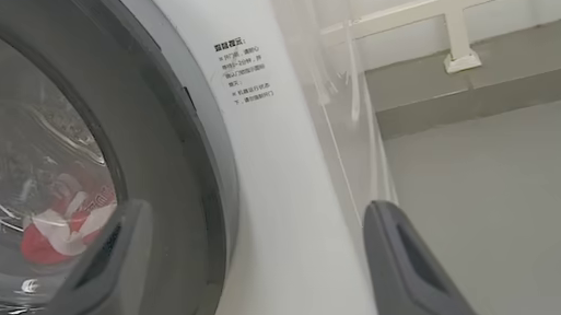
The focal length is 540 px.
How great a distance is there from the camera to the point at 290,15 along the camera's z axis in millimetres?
376

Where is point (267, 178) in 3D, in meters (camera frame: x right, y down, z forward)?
(-0.011, 0.016, 0.400)

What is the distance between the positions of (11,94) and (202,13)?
0.833 feet

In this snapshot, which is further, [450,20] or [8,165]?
[450,20]

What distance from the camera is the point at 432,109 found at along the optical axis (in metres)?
1.198

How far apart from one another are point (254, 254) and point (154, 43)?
19.4 centimetres

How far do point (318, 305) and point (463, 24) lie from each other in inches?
38.24

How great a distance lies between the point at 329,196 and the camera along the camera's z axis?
402mm

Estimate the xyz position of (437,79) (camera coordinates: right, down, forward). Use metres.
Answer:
(0.356, -0.180, 1.257)

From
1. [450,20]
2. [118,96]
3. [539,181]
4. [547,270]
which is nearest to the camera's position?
[118,96]

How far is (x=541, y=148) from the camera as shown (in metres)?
1.023

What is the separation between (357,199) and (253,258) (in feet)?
0.343

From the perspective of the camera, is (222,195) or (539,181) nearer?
(222,195)

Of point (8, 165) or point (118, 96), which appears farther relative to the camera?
point (8, 165)

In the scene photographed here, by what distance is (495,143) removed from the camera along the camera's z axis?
108.0cm

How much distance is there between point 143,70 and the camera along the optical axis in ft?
1.043

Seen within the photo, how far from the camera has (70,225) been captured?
0.547 metres

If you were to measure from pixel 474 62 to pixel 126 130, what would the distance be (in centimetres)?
105.9

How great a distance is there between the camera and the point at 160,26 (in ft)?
1.124

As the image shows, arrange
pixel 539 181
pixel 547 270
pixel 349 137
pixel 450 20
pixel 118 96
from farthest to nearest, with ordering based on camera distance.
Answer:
pixel 450 20 → pixel 539 181 → pixel 547 270 → pixel 349 137 → pixel 118 96

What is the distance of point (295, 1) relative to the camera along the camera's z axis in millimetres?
405

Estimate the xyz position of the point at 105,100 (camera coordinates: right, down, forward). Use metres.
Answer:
(-0.117, -0.039, 0.349)

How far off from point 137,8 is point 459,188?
2.609 ft
